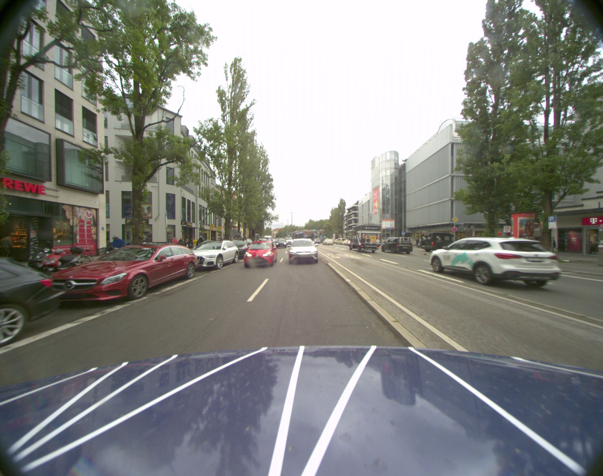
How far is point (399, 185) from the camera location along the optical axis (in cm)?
5285

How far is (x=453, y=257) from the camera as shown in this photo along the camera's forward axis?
8815 mm

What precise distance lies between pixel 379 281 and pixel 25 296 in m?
8.38

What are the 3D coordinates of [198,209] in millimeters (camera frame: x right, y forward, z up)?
(-18371, 37329, 5441)

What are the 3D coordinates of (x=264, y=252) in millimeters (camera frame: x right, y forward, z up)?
(-2152, 11818, -706)

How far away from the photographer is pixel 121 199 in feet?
89.8

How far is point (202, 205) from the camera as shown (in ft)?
129

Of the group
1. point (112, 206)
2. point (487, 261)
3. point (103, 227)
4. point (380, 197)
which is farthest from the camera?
point (380, 197)

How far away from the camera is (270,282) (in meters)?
8.10

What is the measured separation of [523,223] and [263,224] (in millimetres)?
51445

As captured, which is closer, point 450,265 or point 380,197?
point 450,265

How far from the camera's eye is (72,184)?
16.1m

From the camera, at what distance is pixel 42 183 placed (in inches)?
530

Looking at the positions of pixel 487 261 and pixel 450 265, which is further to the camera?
pixel 450 265

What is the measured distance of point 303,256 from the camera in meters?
12.9

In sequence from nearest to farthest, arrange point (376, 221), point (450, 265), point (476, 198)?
point (450, 265), point (476, 198), point (376, 221)

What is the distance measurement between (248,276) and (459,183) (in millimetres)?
39705

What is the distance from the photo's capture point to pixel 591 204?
19323 millimetres

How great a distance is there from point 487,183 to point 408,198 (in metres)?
32.4

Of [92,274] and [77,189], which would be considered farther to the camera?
[77,189]

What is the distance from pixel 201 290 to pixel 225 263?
4.96 meters

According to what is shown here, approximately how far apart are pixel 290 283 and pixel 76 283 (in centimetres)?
563

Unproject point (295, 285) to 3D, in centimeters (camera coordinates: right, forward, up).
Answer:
(-25, 755, -160)
